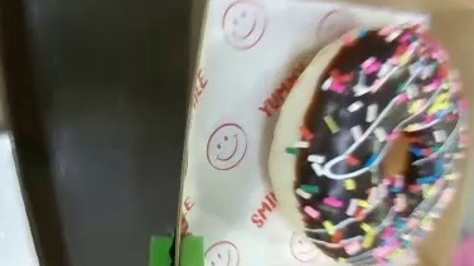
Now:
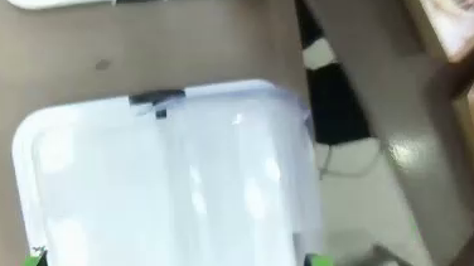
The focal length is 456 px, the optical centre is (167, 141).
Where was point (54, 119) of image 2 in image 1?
[1, 149]
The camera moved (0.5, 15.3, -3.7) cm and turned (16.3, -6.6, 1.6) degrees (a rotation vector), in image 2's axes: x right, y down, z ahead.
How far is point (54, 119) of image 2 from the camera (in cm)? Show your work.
Match in image 1: (1, 149)
Lens distortion: too large to triangulate
Depth ≈ 45.1 cm
